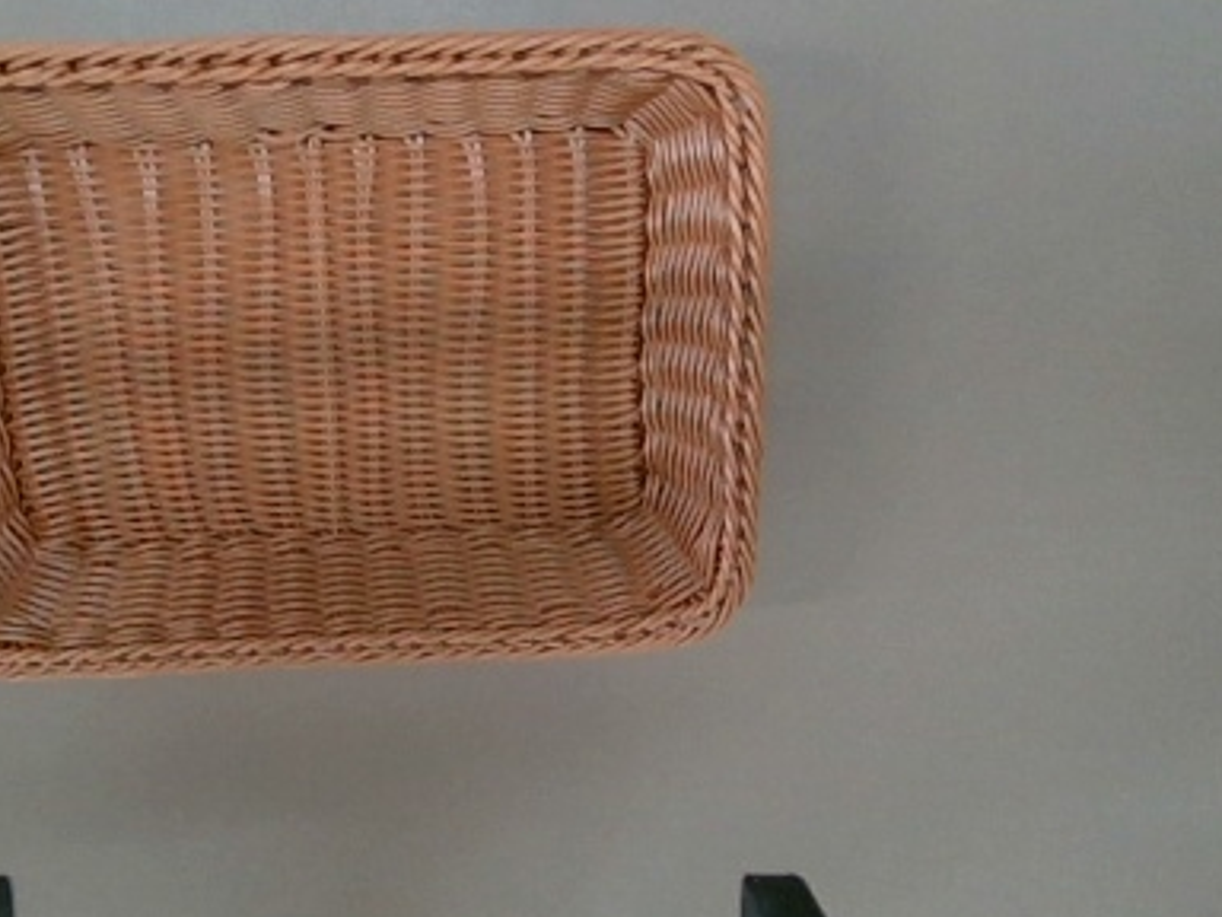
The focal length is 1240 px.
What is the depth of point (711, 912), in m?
0.623
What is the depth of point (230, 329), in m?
0.519
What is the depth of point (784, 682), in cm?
58.7
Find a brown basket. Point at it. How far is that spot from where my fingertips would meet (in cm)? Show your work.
Where the fingertips would meet: at (381, 904), depth ≈ 16.4 cm
Brown basket: at (268, 345), depth ≈ 52.3 cm
Ahead = object depth - fingertip depth = 52.3 - 16.4 = 35.9 cm
Right of the fingertips ≈ -7.0 cm
Down from the fingertips ≈ -10.1 cm
Straight-line distance = √(ahead² + right² + down²) = √(35.9² + (-7.0)² + (-10.1)²) = 37.9 cm
